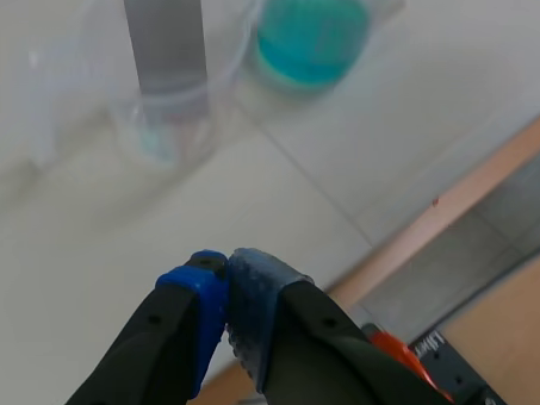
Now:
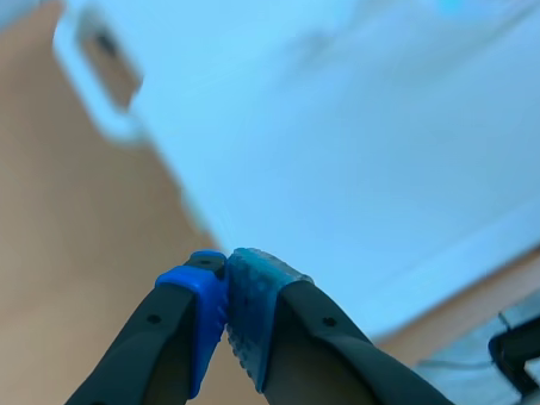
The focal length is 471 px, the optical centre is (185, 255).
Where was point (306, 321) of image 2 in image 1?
on the gripper
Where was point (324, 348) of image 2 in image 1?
on the gripper
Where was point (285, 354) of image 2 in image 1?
on the gripper
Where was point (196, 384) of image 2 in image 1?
on the gripper
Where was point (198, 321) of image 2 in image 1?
on the gripper
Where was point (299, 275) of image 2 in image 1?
on the gripper
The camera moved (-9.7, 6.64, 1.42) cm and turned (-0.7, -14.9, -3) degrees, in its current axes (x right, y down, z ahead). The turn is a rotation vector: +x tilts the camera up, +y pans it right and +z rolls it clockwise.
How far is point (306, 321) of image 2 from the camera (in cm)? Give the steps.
Same point in image 1: it moves with the camera, so can't triangulate
Depth by eye ~ 9.2 cm
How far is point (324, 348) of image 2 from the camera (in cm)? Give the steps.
Same point in image 1: it moves with the camera, so can't triangulate
Depth by eye ~ 8.3 cm
